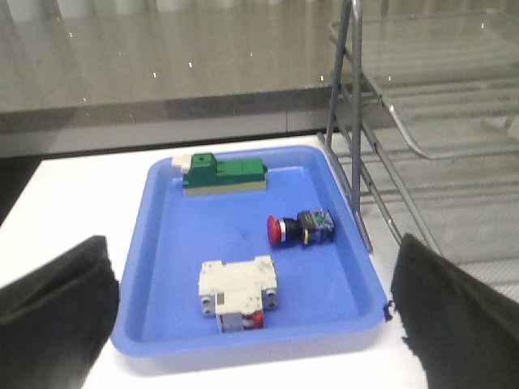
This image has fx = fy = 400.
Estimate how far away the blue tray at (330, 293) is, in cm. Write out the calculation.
Actual span ~ 25.8 cm
Opposite edges: (127, 261), (359, 234)
Span in the image = sqrt((359 - 127)**2 + (261 - 234)**2) = 234 px
Depth = focal length * actual span / span in the image = 400 * 25.8 / 234 = 44.1 cm
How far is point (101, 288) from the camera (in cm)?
9.1
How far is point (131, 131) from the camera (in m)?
0.668
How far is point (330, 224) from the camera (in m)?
0.467
